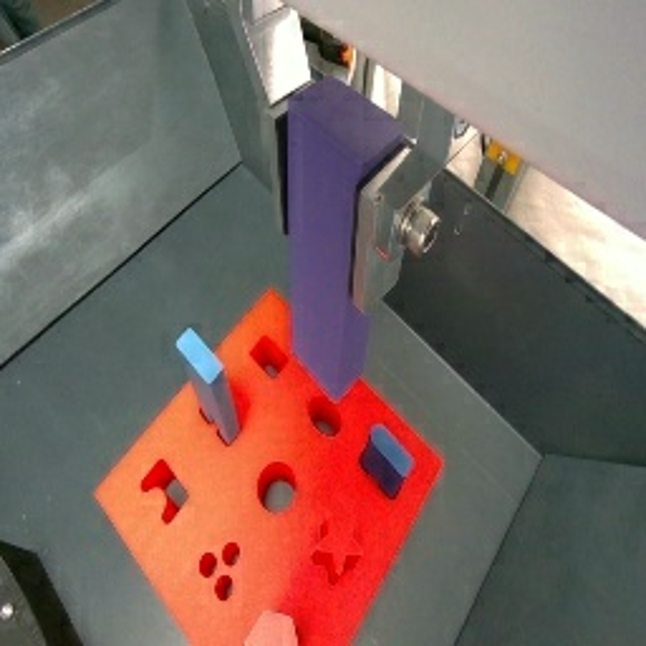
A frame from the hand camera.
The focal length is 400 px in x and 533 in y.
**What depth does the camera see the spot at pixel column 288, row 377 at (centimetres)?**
40.3cm

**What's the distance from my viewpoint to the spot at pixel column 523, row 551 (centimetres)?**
37.1cm

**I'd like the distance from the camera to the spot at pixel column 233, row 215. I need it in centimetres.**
55.3cm

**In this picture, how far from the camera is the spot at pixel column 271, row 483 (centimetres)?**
40.1cm

